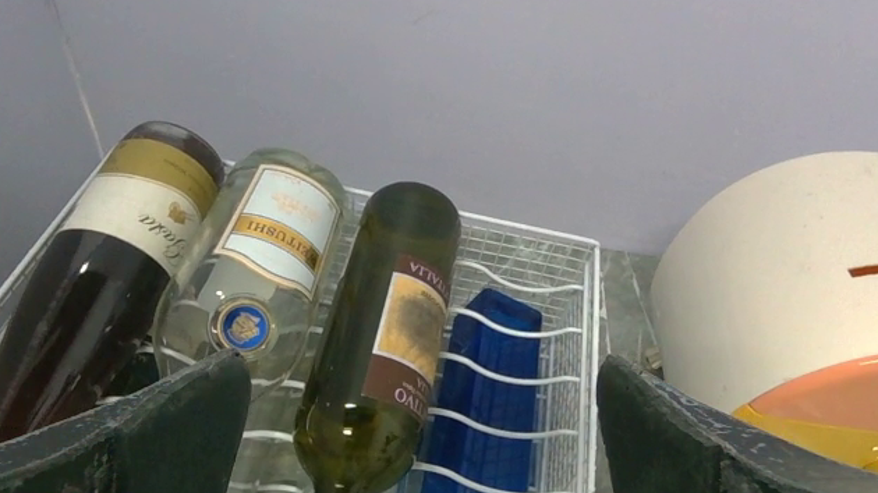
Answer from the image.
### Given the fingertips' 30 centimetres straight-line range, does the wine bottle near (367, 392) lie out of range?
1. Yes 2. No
2.

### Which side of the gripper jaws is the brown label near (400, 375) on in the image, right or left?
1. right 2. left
2.

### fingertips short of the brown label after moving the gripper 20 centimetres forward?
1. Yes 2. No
2.

